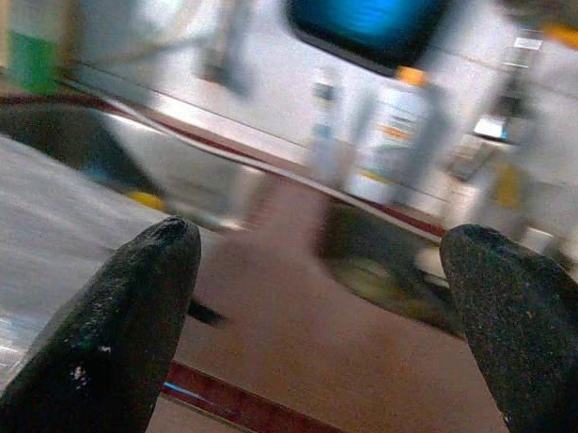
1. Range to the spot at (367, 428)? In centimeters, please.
22.4 cm
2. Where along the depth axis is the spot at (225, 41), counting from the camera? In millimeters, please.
679 mm
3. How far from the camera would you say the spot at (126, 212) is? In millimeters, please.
316 mm
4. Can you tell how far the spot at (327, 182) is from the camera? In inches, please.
24.8 in
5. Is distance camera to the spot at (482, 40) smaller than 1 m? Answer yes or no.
yes
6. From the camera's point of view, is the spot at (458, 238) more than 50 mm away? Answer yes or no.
yes
